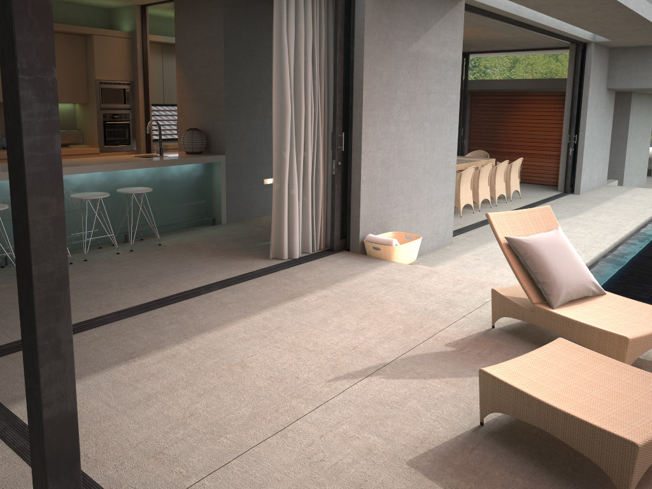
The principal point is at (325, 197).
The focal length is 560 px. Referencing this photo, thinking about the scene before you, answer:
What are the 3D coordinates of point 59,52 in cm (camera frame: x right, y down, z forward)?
(-365, -198, 771)

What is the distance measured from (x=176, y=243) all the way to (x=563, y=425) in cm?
474

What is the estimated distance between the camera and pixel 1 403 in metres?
2.92

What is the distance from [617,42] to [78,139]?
10.7 metres

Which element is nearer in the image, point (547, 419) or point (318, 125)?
point (547, 419)

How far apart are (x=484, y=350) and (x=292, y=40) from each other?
11.1 feet

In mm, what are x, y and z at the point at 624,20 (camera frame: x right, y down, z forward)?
(4764, -2820, 8986)

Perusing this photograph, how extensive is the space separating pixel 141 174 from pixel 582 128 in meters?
9.65

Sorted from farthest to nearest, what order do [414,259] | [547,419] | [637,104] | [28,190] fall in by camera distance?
1. [637,104]
2. [414,259]
3. [547,419]
4. [28,190]

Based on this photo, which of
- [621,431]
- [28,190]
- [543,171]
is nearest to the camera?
[28,190]

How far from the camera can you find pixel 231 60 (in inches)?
282

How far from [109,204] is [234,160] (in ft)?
5.73

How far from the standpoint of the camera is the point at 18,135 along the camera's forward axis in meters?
1.77

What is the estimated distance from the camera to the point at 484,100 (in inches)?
716

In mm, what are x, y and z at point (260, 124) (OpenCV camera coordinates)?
(-890, -992, 7670)

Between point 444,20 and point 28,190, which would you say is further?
point 444,20

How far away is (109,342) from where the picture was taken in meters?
3.73

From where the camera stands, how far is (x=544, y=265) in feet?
12.5

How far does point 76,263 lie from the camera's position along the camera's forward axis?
546 cm

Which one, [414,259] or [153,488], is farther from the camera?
[414,259]

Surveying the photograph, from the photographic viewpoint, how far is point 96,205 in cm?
614

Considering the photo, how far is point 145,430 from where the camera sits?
2.73 metres

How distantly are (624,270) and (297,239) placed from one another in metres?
3.96
